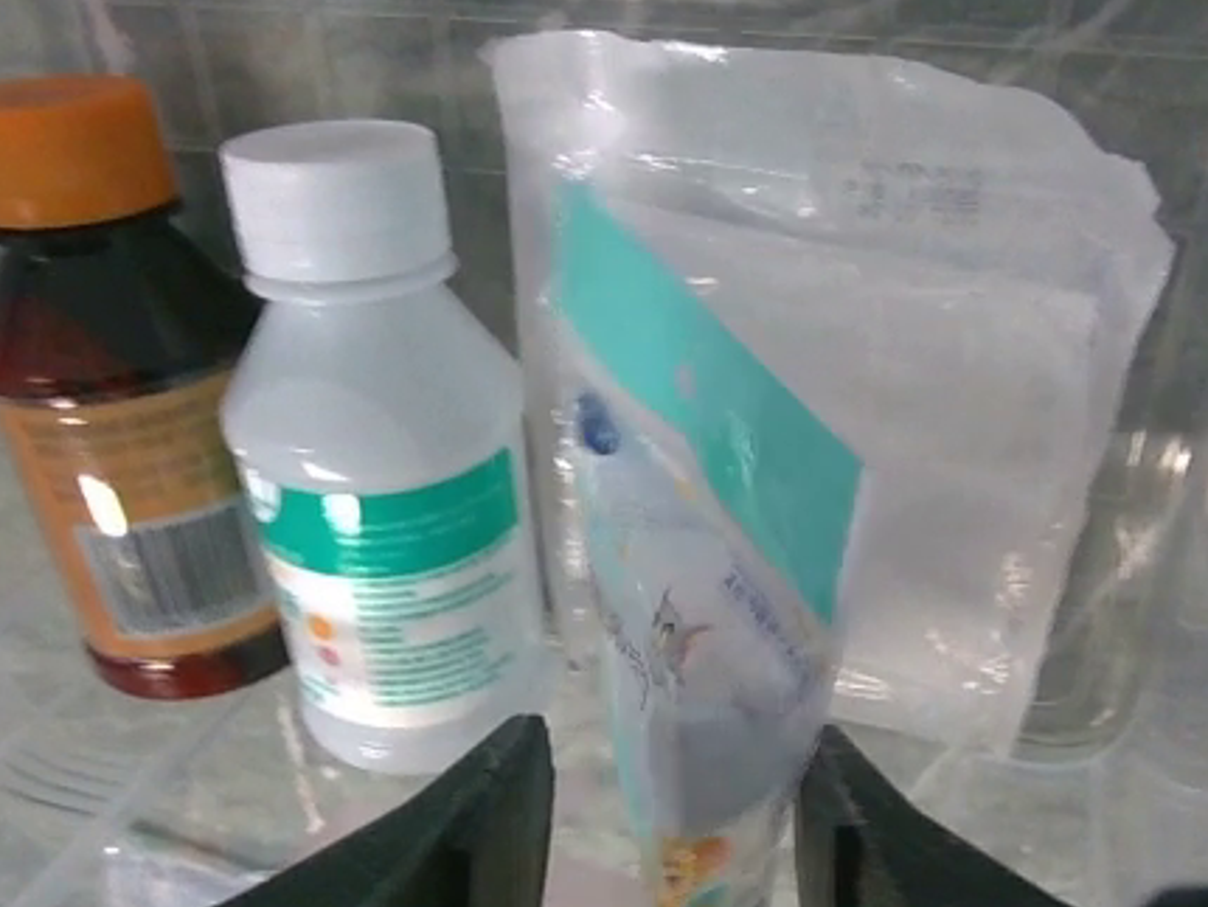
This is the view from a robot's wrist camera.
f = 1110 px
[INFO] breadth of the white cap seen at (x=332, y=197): 0.03 m
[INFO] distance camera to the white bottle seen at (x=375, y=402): 0.15 m
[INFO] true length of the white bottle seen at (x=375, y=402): 0.10 m
